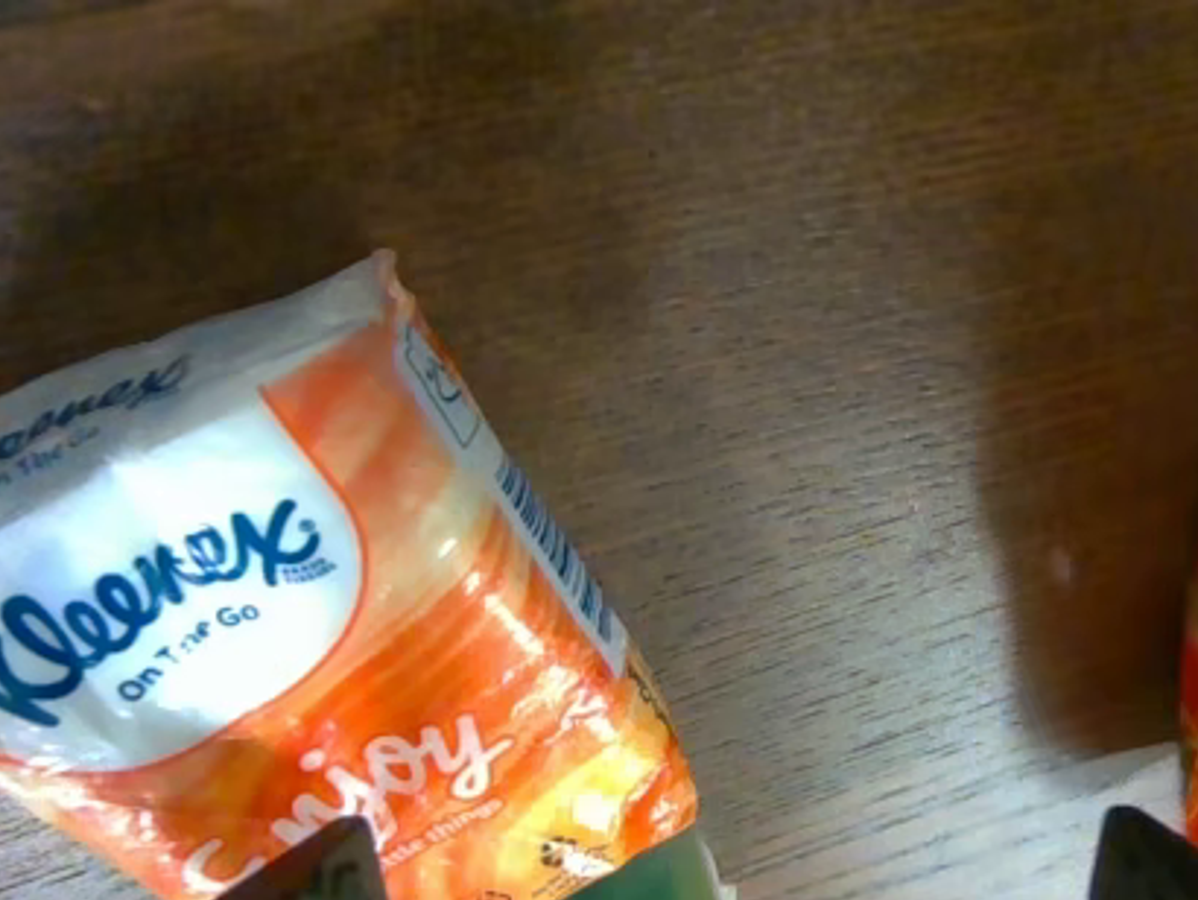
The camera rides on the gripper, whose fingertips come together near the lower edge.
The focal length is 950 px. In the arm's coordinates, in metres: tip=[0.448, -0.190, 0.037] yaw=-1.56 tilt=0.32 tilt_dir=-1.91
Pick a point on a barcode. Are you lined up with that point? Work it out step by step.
Barcode: at (556, 550)
Going straight down, the gripper lands at: (678, 705)
Offset right in the picture ~ -0.013 m
Offset up in the picture ~ 0.025 m
Picture right, in the arm's axes = (cos(yaw), sin(yaw)) = (cos(-1.56), sin(-1.56)) = (0.011, -1.000)
Picture up, in the arm's axes = (-sin(yaw), cos(yaw)) = (1.000, 0.011)
Move = offset right * picture right + offset up * picture up = -0.013 * (0.011, -1.000) + 0.025 * (1.000, 0.011) = (0.025, 0.013) m
Goal = tip + move = (0.448, -0.190) + (0.025, 0.013) = (0.473, -0.177) m
Distance to move = sqrt(0.025**2 + 0.013**2) = 0.028 m
Lined up (within 0.02 m)? 0.028 >= 0.02, so no
